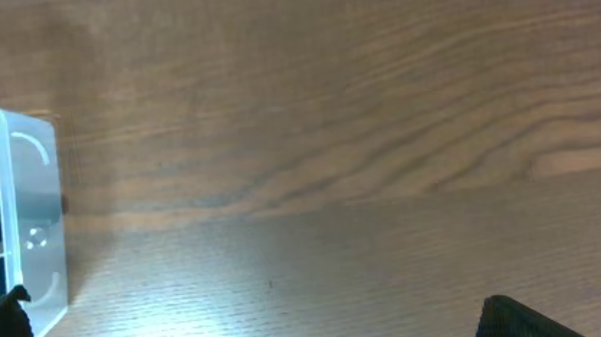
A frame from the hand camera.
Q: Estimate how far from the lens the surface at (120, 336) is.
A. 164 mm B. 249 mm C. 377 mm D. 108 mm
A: C
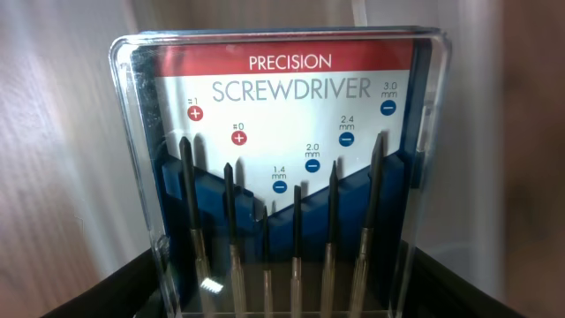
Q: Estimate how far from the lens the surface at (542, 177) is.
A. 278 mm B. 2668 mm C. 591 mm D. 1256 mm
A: A
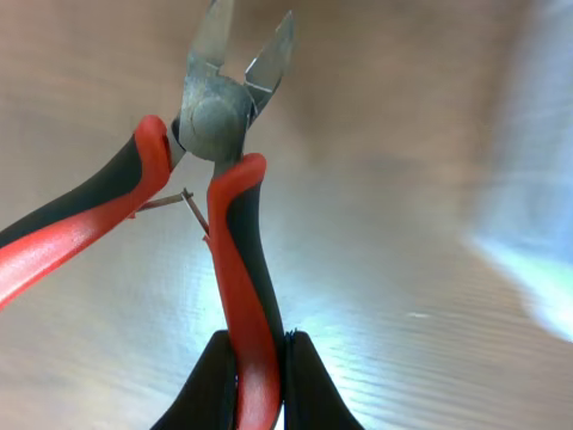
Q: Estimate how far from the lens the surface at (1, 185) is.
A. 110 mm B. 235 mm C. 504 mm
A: B
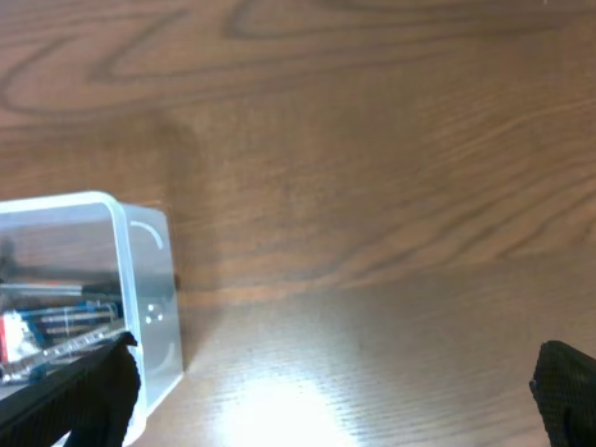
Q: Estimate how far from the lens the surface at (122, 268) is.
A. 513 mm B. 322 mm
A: B
